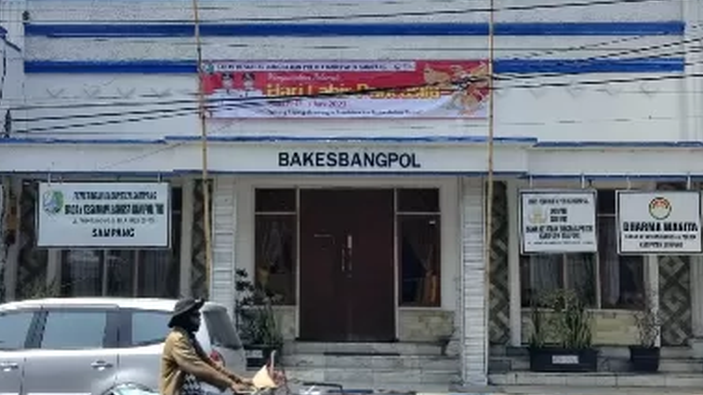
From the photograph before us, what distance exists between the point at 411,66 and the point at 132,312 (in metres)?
8.05

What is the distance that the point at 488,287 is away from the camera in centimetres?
1321

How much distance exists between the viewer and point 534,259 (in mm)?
14529

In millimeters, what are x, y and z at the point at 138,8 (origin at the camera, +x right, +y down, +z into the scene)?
(-3926, -3478, 14999)

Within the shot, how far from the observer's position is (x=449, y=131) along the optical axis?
1447cm

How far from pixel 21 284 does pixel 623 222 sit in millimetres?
10267

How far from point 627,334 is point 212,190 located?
749 centimetres

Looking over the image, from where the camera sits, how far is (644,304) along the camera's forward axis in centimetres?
1439

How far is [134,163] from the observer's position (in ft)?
43.0

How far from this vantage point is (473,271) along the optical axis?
12.9 meters

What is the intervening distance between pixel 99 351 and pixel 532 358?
7743 mm

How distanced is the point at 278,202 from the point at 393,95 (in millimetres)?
2802

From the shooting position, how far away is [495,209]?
47.2 ft

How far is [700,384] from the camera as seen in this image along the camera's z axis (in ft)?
43.7

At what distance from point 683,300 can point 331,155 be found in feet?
21.7

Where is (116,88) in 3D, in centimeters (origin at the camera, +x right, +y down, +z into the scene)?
(-427, -197, 1471)

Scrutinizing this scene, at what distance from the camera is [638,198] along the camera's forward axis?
43.7 feet

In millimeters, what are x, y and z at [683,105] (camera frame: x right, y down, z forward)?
(5737, -1591, 14590)
